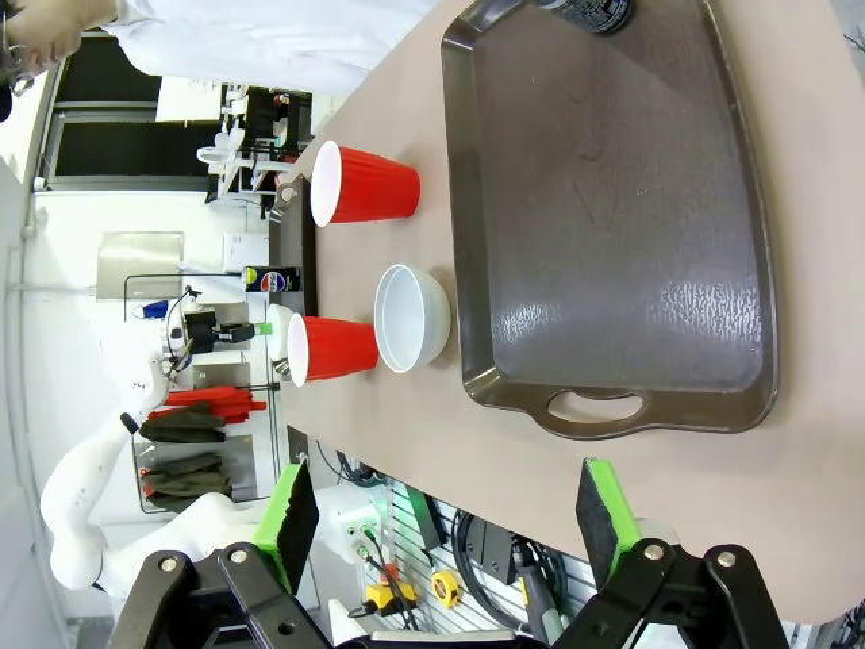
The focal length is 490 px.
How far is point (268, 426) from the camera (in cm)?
410.0
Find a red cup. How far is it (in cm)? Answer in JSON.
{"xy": [358, 185], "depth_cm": 49.9}
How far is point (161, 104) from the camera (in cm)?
261.8
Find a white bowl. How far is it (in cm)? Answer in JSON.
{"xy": [400, 323], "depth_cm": 55.9}
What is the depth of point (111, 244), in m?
3.445
